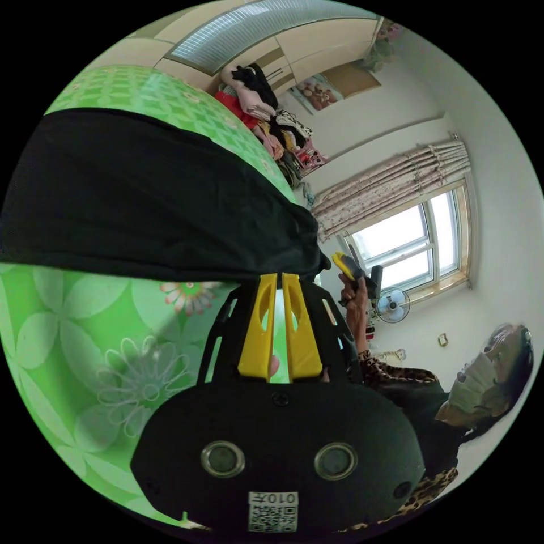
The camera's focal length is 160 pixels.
What's the distance from my viewpoint to the point at (321,159)? Roughly is fine. -> Around 1.5 metres
what is distance of the point at (371,169) to the camera
Roughly is fine. -> Around 1.3 metres
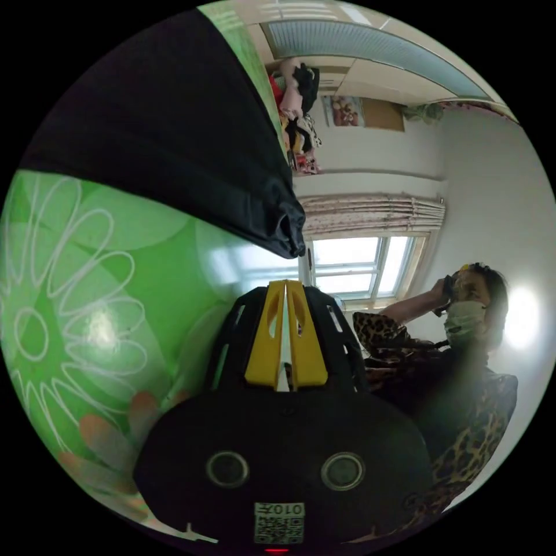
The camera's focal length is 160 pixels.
What's the distance from my viewpoint to the point at (354,184)? Roughly is fine. -> Around 1.7 metres
what is distance of the point at (298,182) to the camera
Roughly is fine. -> Around 1.8 metres
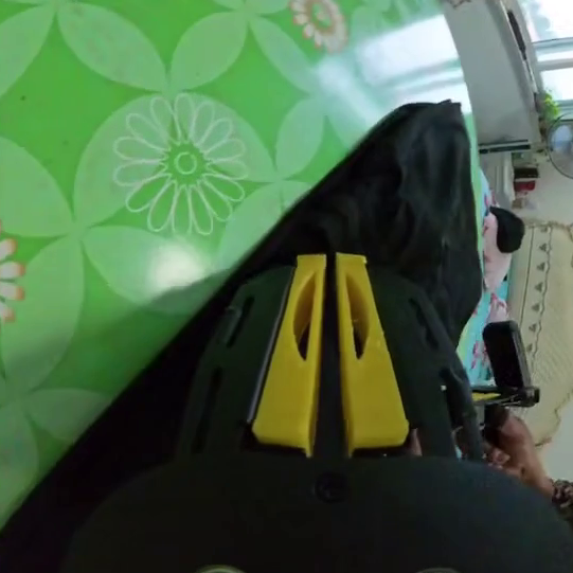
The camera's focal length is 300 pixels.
What's the distance from my viewpoint to the point at (568,261)? Roughly is fine. -> Around 1.8 metres
what is distance of the point at (568,251) to the camera
Roughly is fine. -> Around 1.8 metres
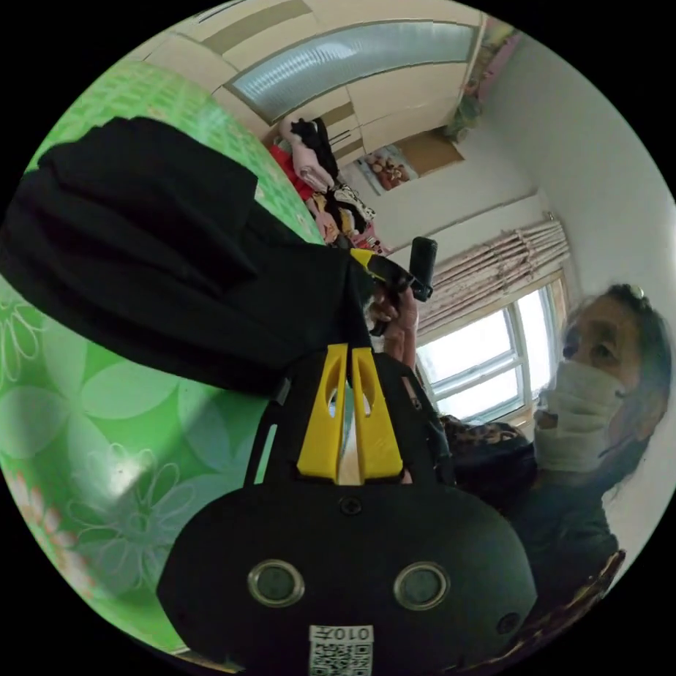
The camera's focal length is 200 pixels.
What's the distance from my viewpoint to the point at (311,189)? Roughly is fine. -> Around 1.2 metres
what is distance of the point at (374,243) to the camera
Roughly is fine. -> Around 1.9 metres
